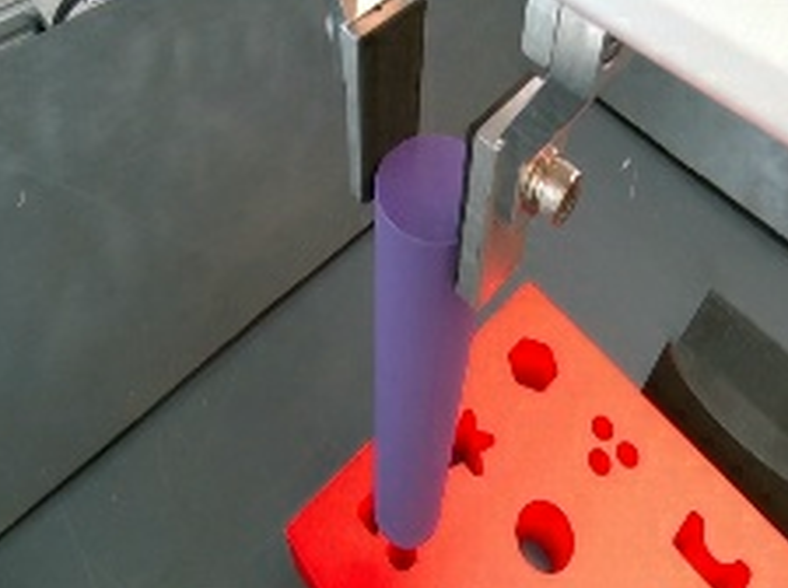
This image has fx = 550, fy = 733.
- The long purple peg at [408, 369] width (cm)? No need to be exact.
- 3cm wide.
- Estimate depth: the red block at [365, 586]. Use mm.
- Close to 314mm.
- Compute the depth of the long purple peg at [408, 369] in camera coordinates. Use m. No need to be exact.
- It's roughly 0.18m from the lens.
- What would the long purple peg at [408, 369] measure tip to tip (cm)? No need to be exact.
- About 16cm.
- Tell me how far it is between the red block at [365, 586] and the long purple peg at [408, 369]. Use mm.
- That's roughly 169mm.
